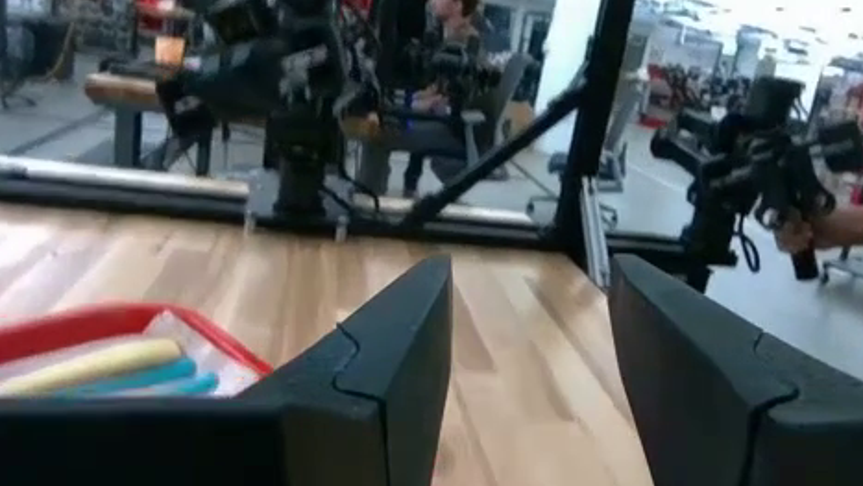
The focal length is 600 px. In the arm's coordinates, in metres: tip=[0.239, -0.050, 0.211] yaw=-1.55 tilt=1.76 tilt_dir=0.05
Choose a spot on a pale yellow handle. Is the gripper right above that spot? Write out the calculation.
Pale yellow handle: pixel (133, 355)
Where the gripper would land: below the picture
Error right in the picture ≈ -0.225 m
Error up in the picture ≈ 0.278 m
Picture right, in the arm's axes = (cos(yaw), sin(yaw)) = (cos(-1.55), sin(-1.55)) = (0.021, -1.000)
Picture up, in the arm's axes = (-sin(yaw), cos(yaw)) = (1.000, 0.021)
Move = error right * picture right + error up * picture up = -0.225 * (0.021, -1.000) + 0.278 * (1.000, 0.021) = (0.273, 0.231) m
New position = tip + move = (0.239, -0.050) + (0.273, 0.231) = (0.512, 0.181) m
Distance to move = sqrt(0.273^2 + 0.231^2) = 0.358 m
Lined up (within 0.02 m)? 0.358 >= 0.02, so no
